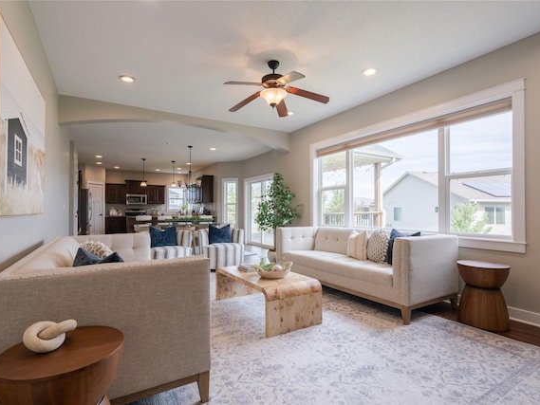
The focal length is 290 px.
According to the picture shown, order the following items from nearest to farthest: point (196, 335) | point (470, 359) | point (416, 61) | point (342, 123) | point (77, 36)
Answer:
point (196, 335) → point (470, 359) → point (77, 36) → point (416, 61) → point (342, 123)

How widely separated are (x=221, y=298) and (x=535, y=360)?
9.14 ft

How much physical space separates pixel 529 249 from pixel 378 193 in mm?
1959

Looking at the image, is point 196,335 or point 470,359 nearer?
point 196,335

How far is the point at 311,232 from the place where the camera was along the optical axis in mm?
4799

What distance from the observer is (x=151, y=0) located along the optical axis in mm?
2107

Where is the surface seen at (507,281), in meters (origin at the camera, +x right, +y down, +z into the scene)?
(2.37, 0.79, 2.94)

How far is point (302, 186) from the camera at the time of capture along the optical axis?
5.67 meters

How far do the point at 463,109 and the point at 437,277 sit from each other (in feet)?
6.23

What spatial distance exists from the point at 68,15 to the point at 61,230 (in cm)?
300

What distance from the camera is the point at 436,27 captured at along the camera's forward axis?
2551 mm

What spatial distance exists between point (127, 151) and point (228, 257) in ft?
14.9

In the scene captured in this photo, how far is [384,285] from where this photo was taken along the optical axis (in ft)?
9.77

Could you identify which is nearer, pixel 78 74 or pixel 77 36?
pixel 77 36

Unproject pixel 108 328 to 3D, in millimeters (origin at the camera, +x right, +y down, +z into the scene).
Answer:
(-731, 571, 1270)

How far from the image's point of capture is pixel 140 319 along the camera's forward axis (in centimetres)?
142

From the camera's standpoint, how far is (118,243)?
3229 mm

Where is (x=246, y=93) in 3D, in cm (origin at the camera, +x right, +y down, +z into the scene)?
(-33, -150, 391)

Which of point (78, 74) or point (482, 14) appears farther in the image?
point (78, 74)

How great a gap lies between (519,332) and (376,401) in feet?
6.10

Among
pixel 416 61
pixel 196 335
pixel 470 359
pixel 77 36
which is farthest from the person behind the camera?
pixel 416 61

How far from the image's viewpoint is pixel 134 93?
12.6ft

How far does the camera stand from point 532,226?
2762 mm
